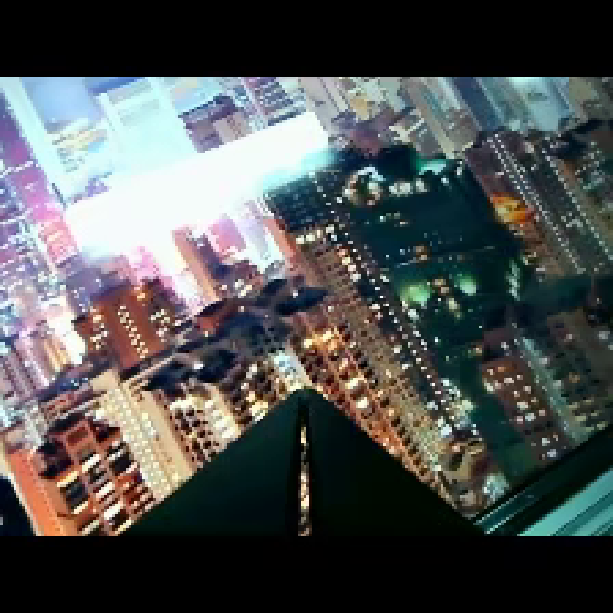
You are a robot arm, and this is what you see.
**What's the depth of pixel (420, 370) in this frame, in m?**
0.484 m

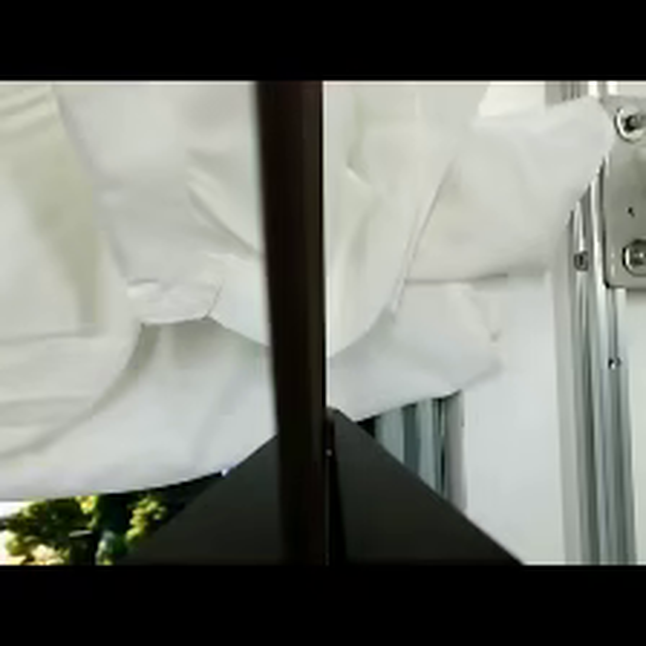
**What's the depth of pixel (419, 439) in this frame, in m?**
0.343 m

